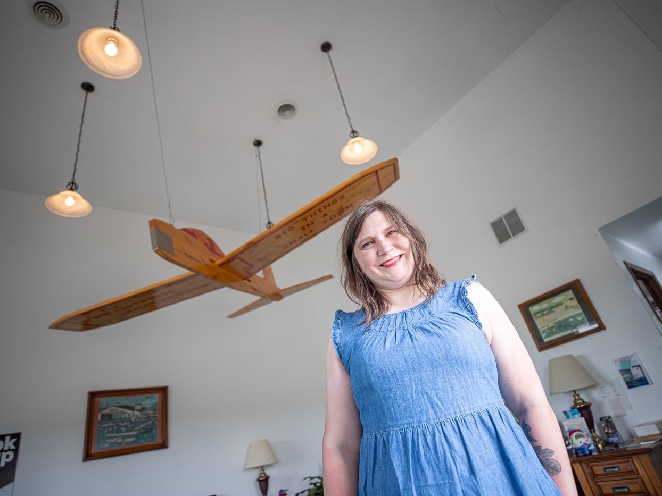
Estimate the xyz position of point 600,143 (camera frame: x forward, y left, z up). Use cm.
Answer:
(347, -236, 91)

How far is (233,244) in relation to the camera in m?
6.46

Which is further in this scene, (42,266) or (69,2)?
(42,266)

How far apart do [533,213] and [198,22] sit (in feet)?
11.6

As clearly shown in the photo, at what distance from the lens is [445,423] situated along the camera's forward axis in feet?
2.43

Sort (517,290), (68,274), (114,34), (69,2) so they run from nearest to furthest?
(114,34)
(69,2)
(517,290)
(68,274)

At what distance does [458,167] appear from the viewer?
4.76 metres

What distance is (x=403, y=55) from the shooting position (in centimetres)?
418

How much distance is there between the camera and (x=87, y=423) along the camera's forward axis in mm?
4144

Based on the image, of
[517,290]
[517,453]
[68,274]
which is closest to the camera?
[517,453]

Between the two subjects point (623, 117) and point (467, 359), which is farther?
point (623, 117)

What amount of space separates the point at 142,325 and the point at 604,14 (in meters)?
5.79

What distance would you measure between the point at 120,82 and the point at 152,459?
3.87m

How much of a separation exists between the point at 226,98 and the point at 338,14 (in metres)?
1.43

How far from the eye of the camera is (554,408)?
11.5 ft

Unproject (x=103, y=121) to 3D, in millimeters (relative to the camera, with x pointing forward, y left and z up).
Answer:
(4235, 2361, 1316)

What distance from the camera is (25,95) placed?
381cm

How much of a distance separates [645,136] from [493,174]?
1.38 m

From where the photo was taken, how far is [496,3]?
3.80m

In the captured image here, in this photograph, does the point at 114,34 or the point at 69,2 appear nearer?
the point at 114,34

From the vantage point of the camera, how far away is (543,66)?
13.2 feet

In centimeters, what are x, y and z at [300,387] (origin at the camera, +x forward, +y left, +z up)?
(584, 44, -202)

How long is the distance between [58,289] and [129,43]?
3.39m
